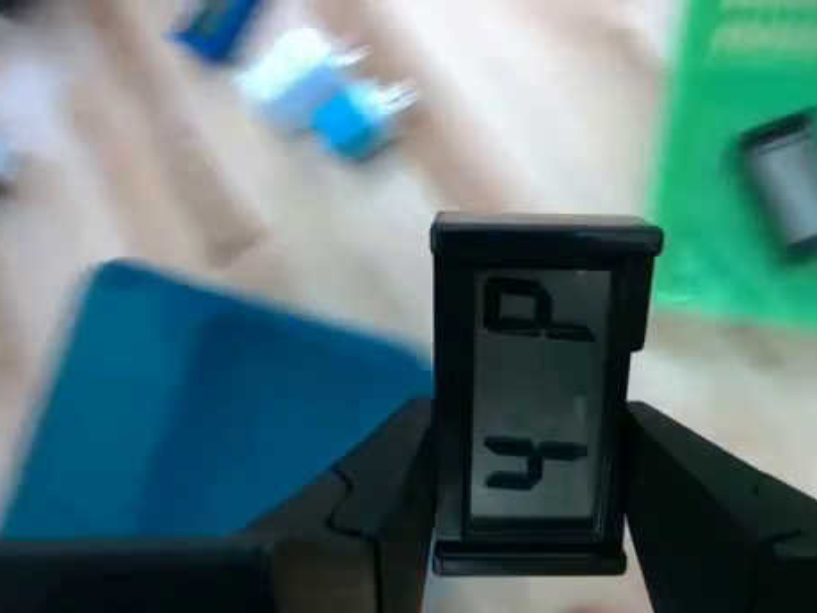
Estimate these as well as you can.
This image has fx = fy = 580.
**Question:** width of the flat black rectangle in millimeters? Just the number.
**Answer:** 31

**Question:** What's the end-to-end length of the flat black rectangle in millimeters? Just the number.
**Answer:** 60

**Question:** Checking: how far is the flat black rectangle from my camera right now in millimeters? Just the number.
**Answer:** 95

